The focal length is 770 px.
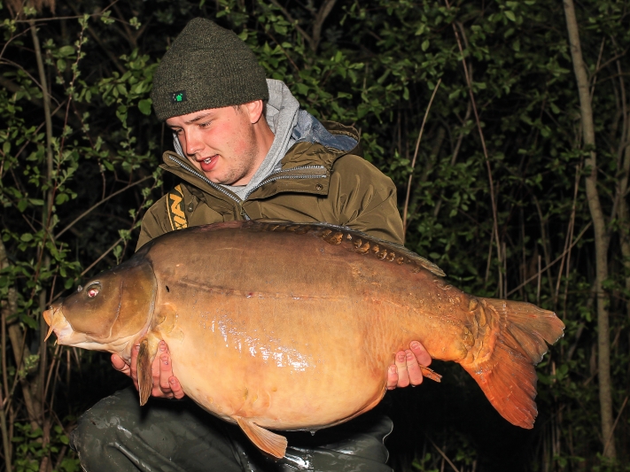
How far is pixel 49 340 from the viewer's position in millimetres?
3325

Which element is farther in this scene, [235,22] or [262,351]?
[235,22]

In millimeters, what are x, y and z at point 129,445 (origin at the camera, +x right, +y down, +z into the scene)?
(-501, 568, 2070)

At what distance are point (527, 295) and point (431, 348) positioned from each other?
82.1 inches

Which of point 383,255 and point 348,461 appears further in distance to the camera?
point 348,461

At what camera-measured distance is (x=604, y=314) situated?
3628 millimetres

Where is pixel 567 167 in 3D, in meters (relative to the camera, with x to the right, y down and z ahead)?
(1.26, -0.34, 3.86)

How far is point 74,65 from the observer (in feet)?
9.53

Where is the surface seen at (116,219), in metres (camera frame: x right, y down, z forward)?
(-1.05, -0.09, 4.06)

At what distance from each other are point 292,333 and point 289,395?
0.14 meters

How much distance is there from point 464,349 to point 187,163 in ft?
3.31

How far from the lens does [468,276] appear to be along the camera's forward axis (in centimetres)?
359

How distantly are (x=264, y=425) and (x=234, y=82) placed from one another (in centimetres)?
107

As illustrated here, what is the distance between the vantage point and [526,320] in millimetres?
1861

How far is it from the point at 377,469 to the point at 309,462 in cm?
19

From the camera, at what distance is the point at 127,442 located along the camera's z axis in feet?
6.79

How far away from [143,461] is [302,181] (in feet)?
2.89

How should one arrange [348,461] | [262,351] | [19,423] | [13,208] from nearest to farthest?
[262,351], [348,461], [19,423], [13,208]

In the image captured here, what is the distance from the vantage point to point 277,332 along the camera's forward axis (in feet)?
5.65

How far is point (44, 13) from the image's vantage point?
3.77 m

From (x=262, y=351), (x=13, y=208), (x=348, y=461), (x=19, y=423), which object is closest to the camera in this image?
(x=262, y=351)

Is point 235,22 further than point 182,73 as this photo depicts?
Yes

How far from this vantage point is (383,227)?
7.14ft
